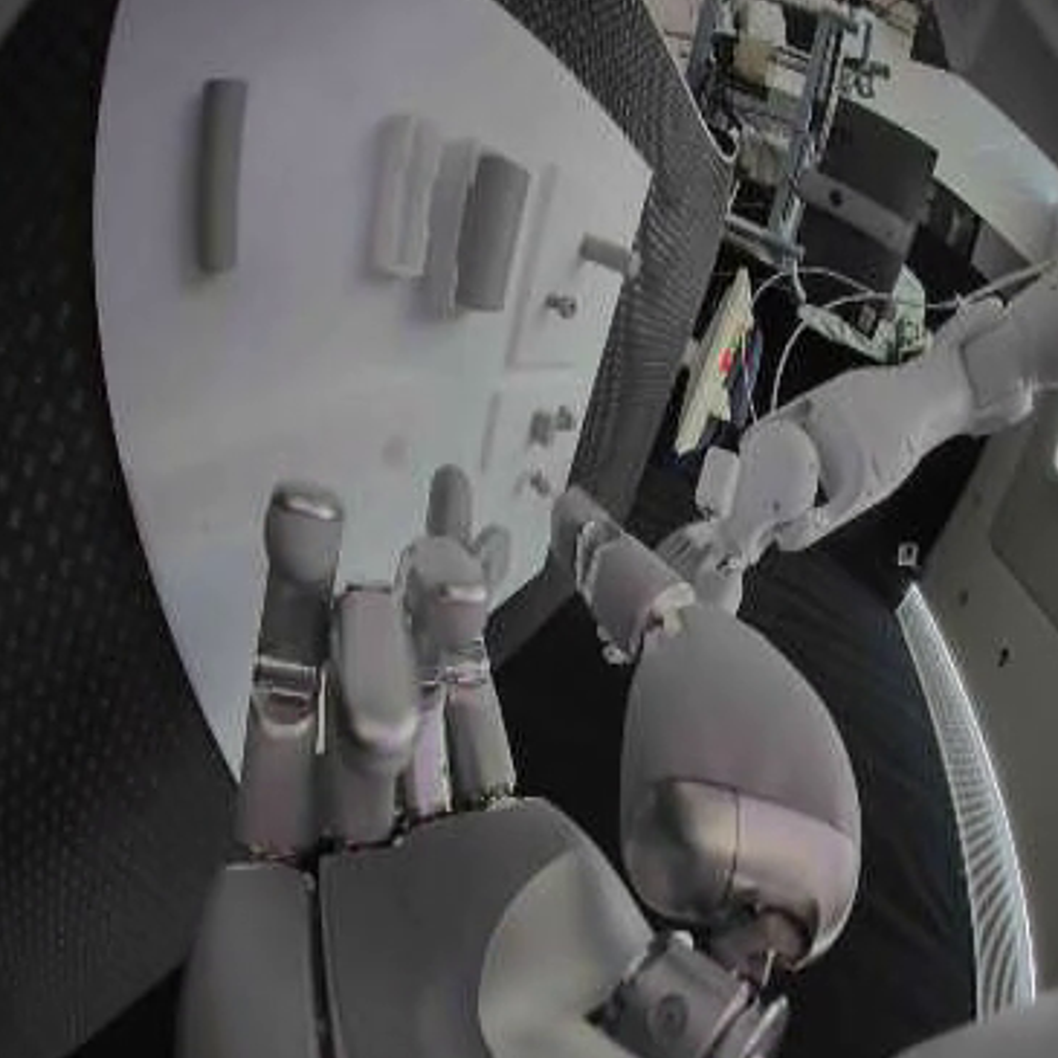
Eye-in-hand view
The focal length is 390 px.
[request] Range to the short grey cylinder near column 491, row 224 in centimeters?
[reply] 15.0
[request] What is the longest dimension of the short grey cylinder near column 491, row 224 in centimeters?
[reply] 6.0
